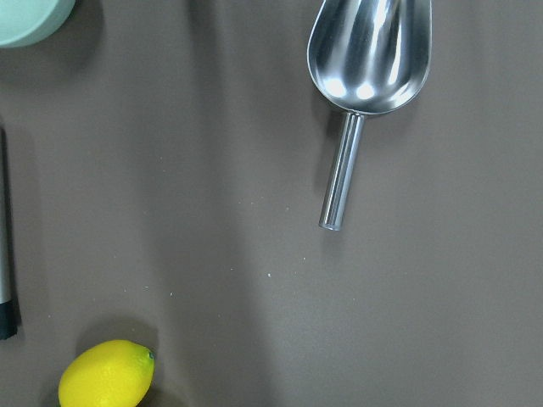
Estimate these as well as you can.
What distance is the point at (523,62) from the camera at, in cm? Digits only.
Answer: 35.3
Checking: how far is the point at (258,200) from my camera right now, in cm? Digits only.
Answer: 37.4
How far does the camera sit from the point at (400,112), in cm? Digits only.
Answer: 36.2
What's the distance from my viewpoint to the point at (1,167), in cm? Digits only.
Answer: 37.6
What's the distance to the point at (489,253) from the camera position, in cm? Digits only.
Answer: 37.0
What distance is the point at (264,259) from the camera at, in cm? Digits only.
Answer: 38.0
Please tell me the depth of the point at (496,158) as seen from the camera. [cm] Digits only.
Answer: 36.2
